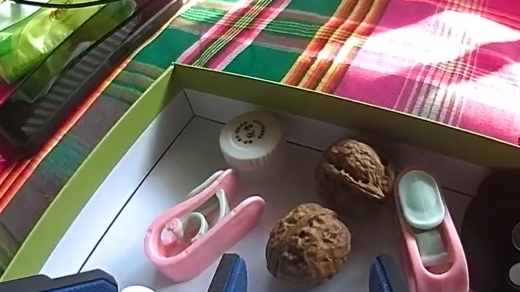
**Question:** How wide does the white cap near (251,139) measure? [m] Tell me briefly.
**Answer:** Maybe 0.026 m.

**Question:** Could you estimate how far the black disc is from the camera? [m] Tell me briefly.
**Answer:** 0.118 m.

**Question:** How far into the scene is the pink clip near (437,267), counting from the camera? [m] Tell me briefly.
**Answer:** Roughly 0.119 m.

